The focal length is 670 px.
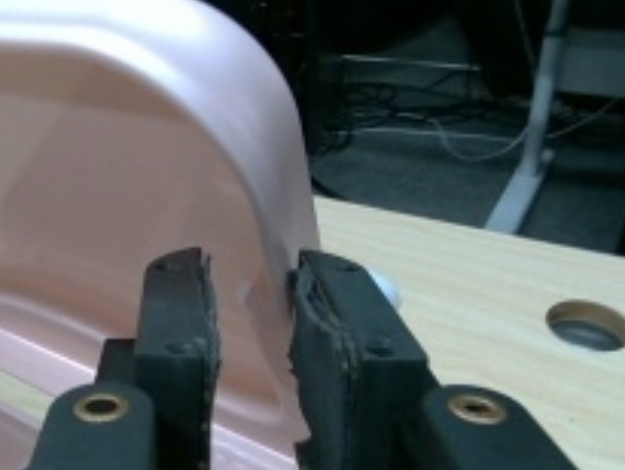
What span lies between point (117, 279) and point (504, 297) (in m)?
0.343

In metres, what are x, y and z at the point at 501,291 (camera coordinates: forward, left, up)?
(0.491, -0.128, -0.040)

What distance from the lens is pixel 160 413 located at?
0.075m

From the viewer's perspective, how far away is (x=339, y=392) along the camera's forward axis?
0.265ft

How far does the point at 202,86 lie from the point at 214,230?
0.223 feet

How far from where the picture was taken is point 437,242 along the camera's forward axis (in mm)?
541

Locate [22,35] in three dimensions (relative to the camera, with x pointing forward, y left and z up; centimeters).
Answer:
(10.6, 4.8, 3.4)

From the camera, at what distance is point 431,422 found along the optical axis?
7.2 cm

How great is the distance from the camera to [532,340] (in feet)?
1.468

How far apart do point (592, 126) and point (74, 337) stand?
207.8 cm

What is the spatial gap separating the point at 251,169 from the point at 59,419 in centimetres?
4.9

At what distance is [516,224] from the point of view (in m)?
1.642

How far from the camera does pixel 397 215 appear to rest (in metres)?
0.574

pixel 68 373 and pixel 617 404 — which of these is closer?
pixel 68 373

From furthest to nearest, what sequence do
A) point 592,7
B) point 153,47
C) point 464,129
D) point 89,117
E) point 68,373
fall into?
point 464,129
point 592,7
point 68,373
point 89,117
point 153,47

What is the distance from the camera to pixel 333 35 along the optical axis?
179.8 cm

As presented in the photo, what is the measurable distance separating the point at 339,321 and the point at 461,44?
89.09 inches

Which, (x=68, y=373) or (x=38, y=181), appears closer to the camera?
(x=38, y=181)

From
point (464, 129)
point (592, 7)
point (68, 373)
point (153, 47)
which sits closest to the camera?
point (153, 47)

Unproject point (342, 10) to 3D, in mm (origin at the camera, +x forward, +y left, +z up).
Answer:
(2293, -91, 747)

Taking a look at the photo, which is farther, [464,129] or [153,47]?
[464,129]

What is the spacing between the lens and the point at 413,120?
7.106ft
